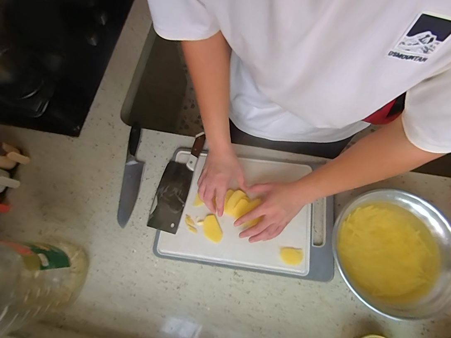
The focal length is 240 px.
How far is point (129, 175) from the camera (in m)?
0.638
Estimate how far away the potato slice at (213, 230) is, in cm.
59.4
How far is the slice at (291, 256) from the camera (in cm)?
56.9
